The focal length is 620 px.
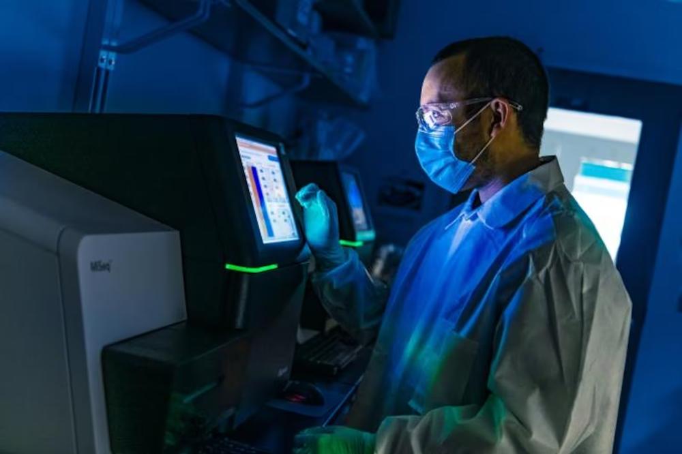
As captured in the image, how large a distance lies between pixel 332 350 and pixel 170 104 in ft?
2.79

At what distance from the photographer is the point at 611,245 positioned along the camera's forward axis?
3.08 meters

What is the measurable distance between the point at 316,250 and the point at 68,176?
1.78 feet

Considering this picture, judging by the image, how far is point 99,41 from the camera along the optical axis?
1360 millimetres

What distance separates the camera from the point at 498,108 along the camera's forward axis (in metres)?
1.10

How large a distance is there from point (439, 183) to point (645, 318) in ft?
6.90

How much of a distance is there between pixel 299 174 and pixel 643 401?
2011 mm

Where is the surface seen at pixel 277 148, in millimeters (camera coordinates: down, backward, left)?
(-161, -1274, 129)

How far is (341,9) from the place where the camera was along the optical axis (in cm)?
252

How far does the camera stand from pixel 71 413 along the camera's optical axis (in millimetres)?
836

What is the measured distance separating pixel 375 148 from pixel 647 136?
132cm

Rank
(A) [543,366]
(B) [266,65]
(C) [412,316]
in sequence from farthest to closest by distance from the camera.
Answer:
1. (B) [266,65]
2. (C) [412,316]
3. (A) [543,366]

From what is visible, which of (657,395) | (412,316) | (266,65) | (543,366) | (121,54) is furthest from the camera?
(657,395)

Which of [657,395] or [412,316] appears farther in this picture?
[657,395]

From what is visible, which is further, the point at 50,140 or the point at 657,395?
the point at 657,395

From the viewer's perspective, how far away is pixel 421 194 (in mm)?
3096

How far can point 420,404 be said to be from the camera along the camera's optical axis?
1071 mm

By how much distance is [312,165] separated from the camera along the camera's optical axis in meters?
2.14

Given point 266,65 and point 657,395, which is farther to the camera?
point 657,395

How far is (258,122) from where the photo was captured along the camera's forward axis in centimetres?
250

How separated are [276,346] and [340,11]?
1774mm

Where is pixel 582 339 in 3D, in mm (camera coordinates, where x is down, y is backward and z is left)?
(161, -897, -348)

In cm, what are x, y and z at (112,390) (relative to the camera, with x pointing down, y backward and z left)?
(22, -84, 31)
